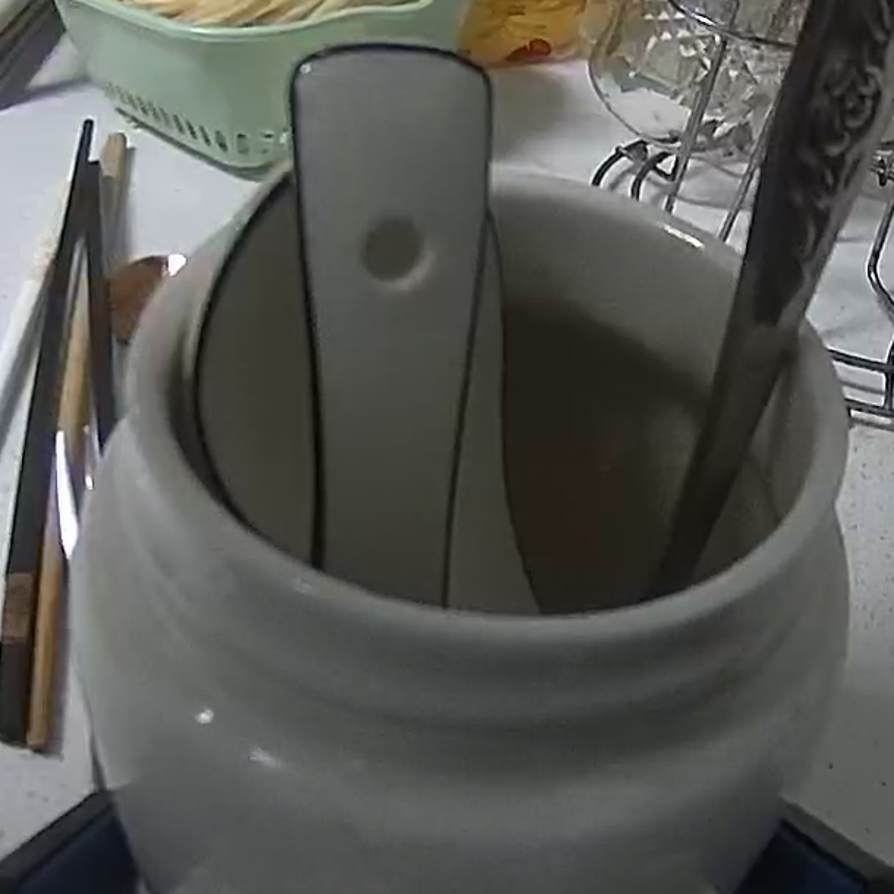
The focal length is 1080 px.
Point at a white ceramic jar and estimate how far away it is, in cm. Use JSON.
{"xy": [431, 844], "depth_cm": 7.6}
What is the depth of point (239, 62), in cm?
29.7
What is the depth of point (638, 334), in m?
0.11
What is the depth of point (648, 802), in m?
0.08
